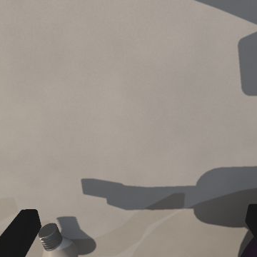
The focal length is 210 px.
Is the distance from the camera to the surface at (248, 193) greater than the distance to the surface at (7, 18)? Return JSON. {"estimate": true}
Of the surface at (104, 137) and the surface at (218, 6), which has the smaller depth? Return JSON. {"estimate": "surface at (218, 6)"}
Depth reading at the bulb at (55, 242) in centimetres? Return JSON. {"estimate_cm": 13.9}
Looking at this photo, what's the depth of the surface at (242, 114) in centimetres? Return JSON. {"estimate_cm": 11.8}
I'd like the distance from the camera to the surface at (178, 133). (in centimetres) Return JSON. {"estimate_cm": 12.4}
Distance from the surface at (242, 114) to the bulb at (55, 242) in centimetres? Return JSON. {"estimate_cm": 14.2}
